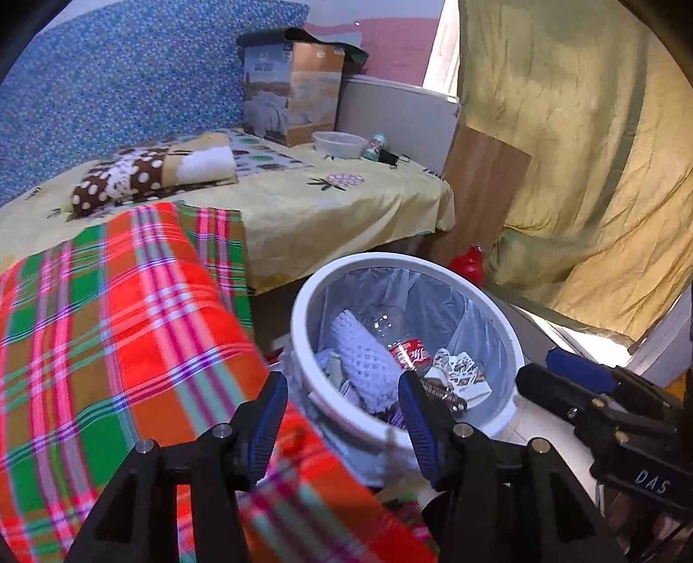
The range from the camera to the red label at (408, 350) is 11 in.
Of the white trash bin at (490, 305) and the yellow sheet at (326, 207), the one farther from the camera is the yellow sheet.
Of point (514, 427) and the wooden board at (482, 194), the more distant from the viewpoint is the wooden board at (482, 194).
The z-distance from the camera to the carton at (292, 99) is 37 in.
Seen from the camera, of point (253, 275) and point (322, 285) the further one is point (253, 275).
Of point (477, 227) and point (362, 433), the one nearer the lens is point (362, 433).
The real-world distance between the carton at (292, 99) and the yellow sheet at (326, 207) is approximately 27 in.
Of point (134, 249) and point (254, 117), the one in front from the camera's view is point (134, 249).
